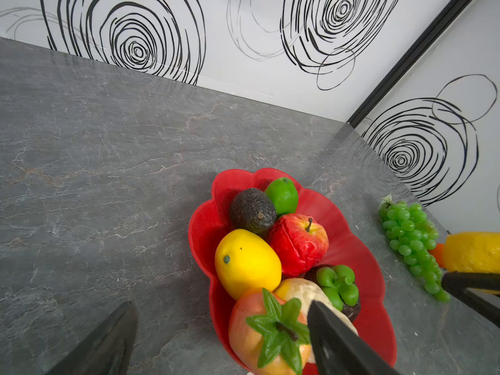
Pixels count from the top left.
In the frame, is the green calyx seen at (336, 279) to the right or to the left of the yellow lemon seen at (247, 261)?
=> right
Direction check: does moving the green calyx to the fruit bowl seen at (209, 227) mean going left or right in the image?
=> left
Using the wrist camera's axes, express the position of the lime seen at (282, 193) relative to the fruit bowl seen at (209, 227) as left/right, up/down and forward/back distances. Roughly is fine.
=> 9cm to the right, 4cm up and 4cm forward
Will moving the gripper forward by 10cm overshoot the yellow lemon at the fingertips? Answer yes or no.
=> yes
